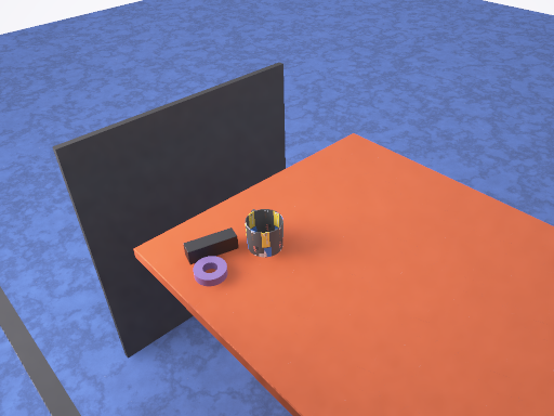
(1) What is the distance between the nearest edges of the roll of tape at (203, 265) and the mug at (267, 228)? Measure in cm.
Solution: 6.8
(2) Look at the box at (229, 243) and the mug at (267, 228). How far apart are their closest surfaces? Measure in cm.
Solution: 2.0
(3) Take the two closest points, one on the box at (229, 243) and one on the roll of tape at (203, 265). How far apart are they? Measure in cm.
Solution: 1.1
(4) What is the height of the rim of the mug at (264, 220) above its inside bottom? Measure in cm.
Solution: 6.9
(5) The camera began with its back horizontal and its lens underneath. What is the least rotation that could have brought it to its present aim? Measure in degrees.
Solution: 52
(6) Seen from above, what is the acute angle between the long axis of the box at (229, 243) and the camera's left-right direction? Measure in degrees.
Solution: 26
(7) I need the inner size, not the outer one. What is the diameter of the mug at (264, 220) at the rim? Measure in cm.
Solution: 8.0
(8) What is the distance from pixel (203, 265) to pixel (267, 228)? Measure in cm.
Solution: 17.9
